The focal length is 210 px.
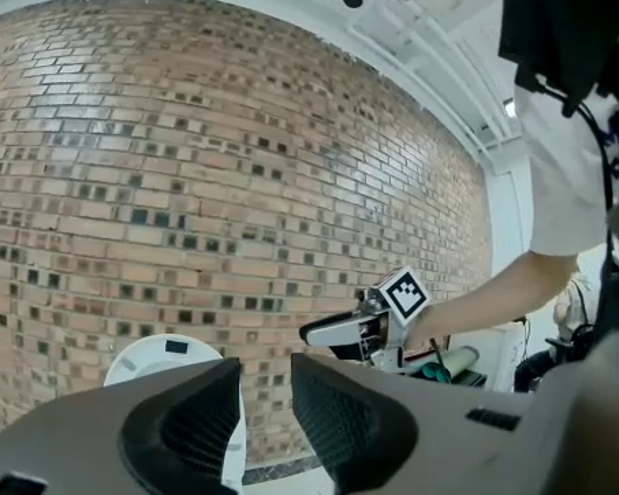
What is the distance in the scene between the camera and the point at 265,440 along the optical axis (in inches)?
26.14

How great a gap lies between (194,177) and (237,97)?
1.338ft

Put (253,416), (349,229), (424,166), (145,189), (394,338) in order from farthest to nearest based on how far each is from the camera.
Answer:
(424,166) > (349,229) > (253,416) > (145,189) > (394,338)

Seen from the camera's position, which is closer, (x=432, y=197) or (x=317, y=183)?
(x=317, y=183)

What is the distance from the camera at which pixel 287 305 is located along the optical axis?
756 millimetres

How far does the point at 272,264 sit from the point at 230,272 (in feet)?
0.517

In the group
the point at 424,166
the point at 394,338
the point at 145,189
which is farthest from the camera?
the point at 424,166

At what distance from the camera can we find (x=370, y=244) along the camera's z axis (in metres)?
1.007

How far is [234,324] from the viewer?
0.645m

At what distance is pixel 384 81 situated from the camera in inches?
51.30

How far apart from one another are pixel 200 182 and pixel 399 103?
153.9cm

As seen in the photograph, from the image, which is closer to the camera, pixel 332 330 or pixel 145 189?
pixel 332 330

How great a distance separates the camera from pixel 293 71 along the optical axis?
0.873 meters

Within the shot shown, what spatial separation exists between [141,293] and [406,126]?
5.853 feet

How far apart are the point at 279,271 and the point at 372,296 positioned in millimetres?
459

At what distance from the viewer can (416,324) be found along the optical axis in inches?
12.53

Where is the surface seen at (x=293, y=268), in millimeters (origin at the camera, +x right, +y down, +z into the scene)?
(-61, 80, 778)

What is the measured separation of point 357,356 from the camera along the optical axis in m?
0.314

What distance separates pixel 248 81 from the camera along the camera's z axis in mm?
742

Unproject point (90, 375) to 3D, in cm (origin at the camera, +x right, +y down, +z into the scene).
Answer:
(-68.6, 42.7, 36.4)

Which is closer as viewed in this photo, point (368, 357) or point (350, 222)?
point (368, 357)

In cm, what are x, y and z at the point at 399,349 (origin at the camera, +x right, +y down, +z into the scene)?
(14.3, 15.3, 29.4)

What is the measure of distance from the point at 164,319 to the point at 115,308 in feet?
0.542
